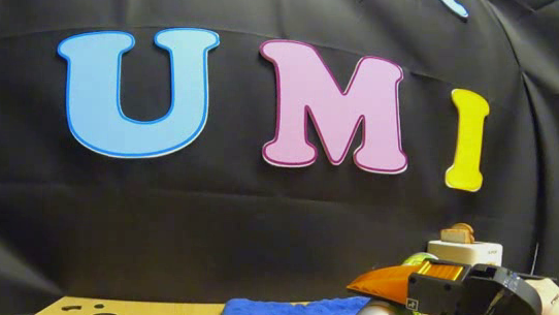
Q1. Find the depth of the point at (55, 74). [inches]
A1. 22.3

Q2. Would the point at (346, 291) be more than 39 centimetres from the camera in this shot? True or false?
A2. true

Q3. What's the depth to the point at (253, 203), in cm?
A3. 68.0

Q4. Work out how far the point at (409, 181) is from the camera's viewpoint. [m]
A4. 0.806

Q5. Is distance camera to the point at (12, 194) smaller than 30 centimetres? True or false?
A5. false

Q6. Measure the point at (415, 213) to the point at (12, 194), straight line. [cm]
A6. 95.1

